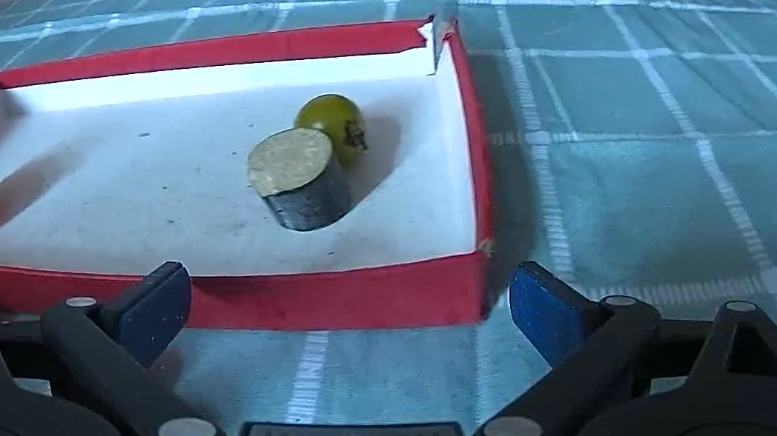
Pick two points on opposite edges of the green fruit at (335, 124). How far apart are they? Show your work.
Physical size ≈ 3.4 cm
Endpoints: (308, 101), (366, 150)
Size in the image = sqrt((366 - 308)^2 + (150 - 101)^2) = 76 px
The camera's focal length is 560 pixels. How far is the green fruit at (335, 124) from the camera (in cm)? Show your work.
Distance = focal length * physical size / size in the image = 560 * 3.4 / 76 = 25.1 cm
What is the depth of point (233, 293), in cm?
16.6
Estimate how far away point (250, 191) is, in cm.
25.0
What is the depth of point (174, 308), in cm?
11.6
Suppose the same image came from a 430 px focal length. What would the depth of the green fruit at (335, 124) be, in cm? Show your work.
Distance = focal length * physical size / size in the image = 430 * 3.4 / 76 = 19.2 cm
